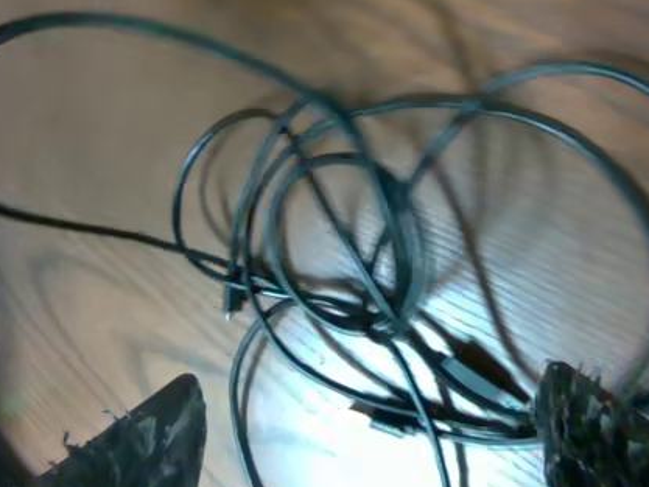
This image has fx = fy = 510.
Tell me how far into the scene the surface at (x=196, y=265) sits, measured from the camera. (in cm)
29.9
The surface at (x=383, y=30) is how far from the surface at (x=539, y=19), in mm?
68
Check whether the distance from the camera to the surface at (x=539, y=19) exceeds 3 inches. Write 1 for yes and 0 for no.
1
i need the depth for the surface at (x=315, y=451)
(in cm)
26.7
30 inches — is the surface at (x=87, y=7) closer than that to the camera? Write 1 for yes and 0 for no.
1
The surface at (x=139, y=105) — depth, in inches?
12.3
